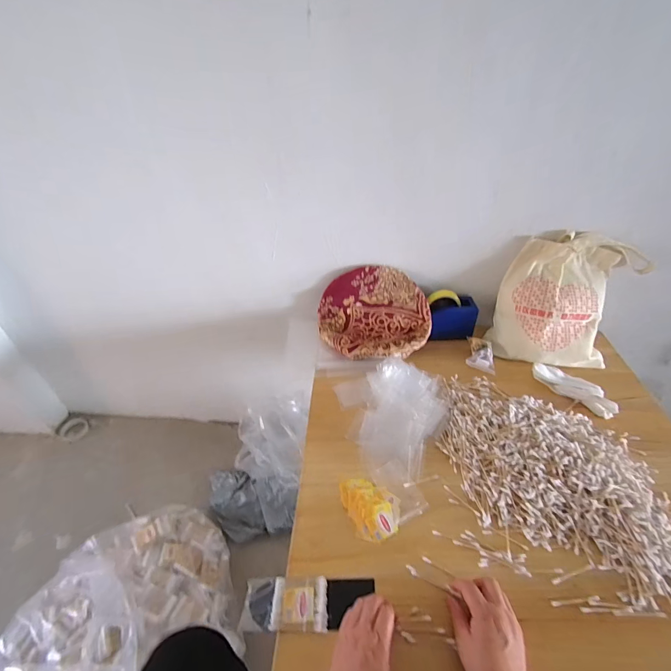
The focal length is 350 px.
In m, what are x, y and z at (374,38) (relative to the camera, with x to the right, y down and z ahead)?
(0.072, -0.543, 0.645)

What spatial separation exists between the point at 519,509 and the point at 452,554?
13.8 centimetres

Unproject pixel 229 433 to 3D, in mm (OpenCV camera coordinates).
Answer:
(-380, 358, 1286)

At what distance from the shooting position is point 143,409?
4.102ft

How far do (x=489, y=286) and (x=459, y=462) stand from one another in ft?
1.490

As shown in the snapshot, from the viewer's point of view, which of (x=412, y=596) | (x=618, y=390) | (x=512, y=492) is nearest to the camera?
(x=412, y=596)

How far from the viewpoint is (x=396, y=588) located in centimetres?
52.5

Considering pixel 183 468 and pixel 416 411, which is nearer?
pixel 416 411

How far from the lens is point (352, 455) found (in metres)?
0.674

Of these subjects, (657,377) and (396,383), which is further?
(657,377)

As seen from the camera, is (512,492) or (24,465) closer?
(512,492)

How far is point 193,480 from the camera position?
3.865ft

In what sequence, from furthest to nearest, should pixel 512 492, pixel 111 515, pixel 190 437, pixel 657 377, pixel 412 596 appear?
pixel 657 377, pixel 190 437, pixel 111 515, pixel 512 492, pixel 412 596

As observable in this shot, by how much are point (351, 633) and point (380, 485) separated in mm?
224

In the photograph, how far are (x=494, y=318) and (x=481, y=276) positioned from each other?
11.4 cm

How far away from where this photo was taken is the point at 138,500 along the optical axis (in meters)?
1.132

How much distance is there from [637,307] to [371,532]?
5.239ft

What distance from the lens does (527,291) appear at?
80.8 centimetres

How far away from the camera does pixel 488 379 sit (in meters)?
0.816

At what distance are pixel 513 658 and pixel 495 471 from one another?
0.866ft

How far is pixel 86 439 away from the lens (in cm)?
127.2

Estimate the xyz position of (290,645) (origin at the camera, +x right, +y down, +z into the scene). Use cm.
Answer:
(-6.0, 41.7, 47.3)

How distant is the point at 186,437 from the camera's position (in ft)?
4.189
